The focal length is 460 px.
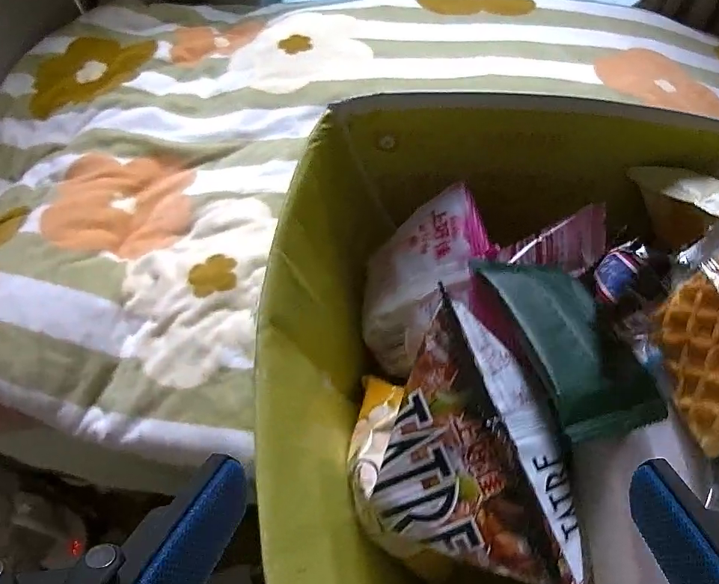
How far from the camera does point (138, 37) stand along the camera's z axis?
88.0 cm

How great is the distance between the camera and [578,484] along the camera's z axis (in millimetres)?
140

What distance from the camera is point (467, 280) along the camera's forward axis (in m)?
0.202

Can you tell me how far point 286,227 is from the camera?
0.186m

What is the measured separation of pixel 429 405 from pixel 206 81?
0.865 meters

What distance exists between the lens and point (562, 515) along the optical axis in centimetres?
13.0

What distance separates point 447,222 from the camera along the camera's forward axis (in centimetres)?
22.1

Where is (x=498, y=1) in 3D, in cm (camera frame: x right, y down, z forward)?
(28.4, -67.7, 87.1)

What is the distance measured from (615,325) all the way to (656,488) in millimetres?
98

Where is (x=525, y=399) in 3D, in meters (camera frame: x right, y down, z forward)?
(0.060, 0.039, 0.156)

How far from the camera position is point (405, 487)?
15.0cm

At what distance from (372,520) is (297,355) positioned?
0.233 feet

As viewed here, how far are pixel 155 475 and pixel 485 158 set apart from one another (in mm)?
545

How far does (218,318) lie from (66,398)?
0.741 ft

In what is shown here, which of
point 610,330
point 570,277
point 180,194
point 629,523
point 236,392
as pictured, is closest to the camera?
point 629,523

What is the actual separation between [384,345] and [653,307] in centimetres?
13.2

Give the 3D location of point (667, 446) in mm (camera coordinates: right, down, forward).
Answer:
(110, 55, 133)

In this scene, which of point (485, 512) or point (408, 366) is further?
point (408, 366)

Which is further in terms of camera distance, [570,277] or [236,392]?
[236,392]

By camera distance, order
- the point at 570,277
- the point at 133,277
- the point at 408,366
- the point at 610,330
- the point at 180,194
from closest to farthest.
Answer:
the point at 610,330
the point at 570,277
the point at 408,366
the point at 133,277
the point at 180,194

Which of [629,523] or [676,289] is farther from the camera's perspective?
[676,289]

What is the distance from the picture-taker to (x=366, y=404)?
0.217 metres

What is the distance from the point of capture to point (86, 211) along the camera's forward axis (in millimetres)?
579
